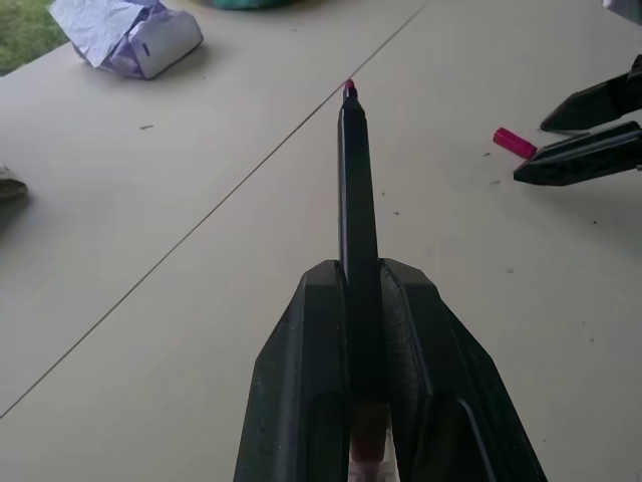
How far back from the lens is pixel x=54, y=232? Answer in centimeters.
27.3

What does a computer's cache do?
A cache keeps recently or often used data close at hand so that it can be fetched more quickly.

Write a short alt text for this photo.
A black gripper holds a dark marker over a pale surface while another gripper at the right is beside a small pink piece.

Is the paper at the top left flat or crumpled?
The paper at the top left is crumpled.

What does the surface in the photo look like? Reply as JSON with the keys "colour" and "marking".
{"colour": "off-white", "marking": "a thin dark diagonal line"}

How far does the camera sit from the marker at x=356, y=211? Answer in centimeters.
10.0

